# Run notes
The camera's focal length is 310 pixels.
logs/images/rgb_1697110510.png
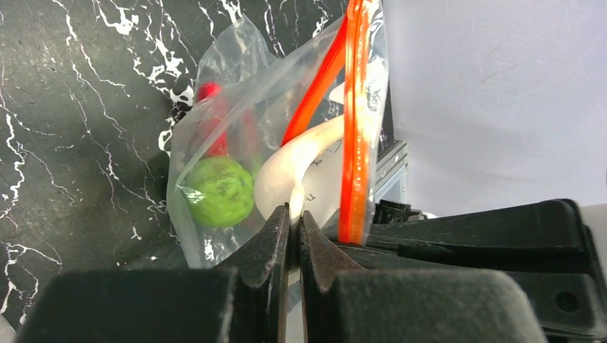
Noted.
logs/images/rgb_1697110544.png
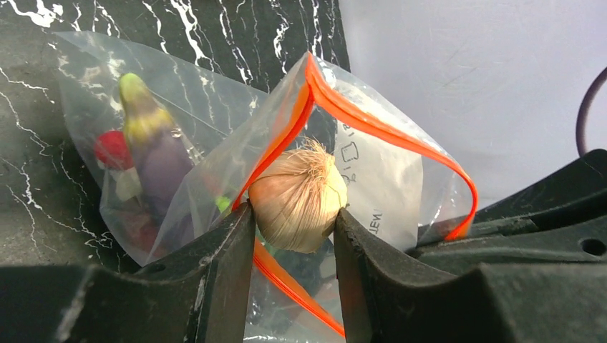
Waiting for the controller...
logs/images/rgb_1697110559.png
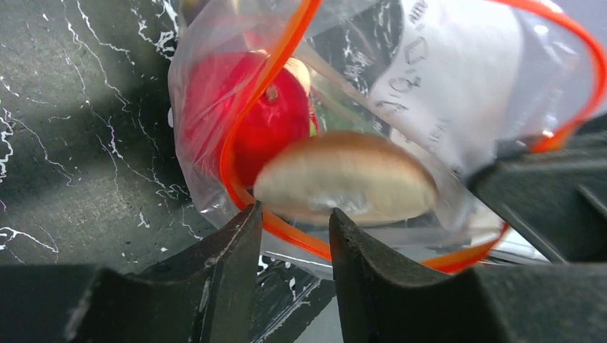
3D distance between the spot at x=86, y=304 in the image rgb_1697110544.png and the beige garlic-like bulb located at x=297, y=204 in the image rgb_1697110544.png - 94 mm
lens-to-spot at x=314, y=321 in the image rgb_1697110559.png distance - 455 mm
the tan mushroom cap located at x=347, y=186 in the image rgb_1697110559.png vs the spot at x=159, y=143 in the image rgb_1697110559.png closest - the tan mushroom cap located at x=347, y=186 in the image rgb_1697110559.png
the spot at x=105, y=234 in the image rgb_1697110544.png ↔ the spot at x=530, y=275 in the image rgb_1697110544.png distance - 290 mm
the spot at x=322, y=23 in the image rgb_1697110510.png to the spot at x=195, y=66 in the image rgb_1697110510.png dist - 248 mm
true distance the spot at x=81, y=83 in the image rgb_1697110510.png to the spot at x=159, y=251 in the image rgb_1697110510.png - 176 mm
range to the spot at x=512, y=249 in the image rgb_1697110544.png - 131 mm
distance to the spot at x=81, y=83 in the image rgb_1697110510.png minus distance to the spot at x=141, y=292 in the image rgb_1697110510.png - 222 mm
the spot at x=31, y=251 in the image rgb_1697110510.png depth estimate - 243 mm
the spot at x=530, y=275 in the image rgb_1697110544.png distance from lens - 33 mm
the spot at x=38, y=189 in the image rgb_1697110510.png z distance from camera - 241 mm
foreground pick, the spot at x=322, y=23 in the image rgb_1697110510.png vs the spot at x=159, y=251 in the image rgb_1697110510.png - the spot at x=159, y=251 in the image rgb_1697110510.png
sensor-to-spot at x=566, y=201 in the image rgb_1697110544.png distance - 147 mm
